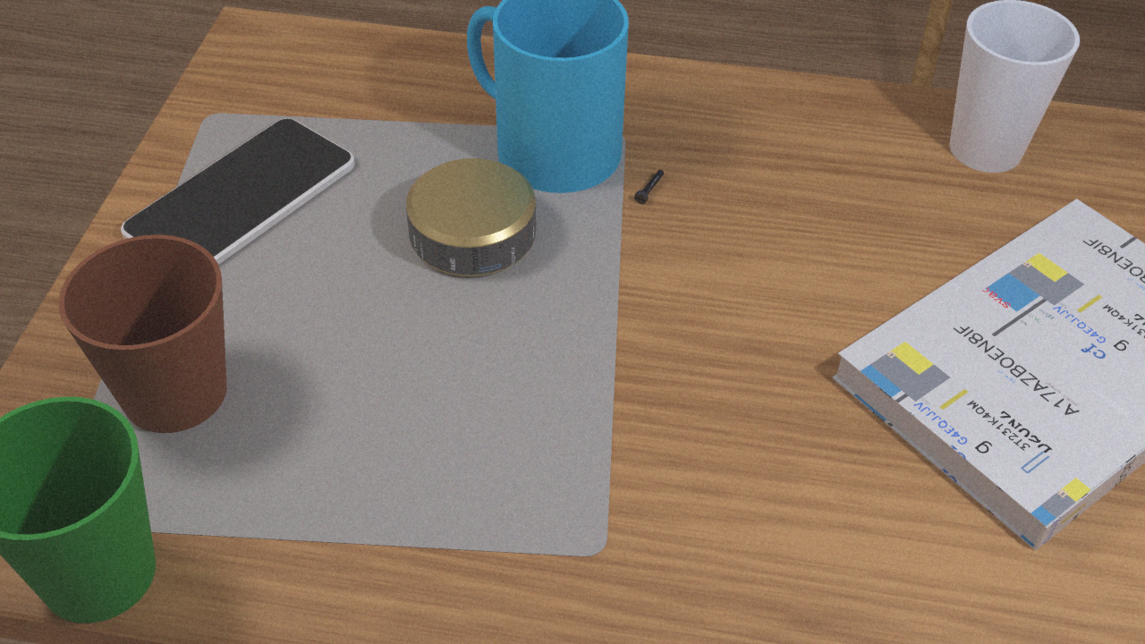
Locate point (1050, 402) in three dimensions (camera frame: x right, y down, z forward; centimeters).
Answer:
(27.8, 4.7, 76.5)

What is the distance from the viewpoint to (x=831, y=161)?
0.943 meters

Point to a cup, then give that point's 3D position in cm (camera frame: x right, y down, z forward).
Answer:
(63,488), at (-26.9, 8.8, 69.5)

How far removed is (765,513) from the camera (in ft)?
2.420

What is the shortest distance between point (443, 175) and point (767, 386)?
0.841 feet

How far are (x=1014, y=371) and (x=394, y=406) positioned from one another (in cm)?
37.0

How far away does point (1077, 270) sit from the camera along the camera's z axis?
0.838 m

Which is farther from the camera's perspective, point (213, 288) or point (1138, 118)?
point (1138, 118)

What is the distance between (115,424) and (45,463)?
5.4 centimetres

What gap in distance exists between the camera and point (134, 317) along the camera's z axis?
77.9 cm

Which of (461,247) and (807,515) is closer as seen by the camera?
(807,515)

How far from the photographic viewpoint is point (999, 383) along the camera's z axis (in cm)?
77.4

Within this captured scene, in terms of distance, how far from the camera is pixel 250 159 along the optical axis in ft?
3.027

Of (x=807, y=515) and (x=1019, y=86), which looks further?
(x=1019, y=86)

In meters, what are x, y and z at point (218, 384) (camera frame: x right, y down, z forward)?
(-0.207, 0.036, 0.768)

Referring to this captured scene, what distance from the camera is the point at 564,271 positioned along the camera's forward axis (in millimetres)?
864

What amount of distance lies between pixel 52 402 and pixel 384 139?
14.23 inches

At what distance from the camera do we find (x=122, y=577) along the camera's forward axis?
66.6 cm
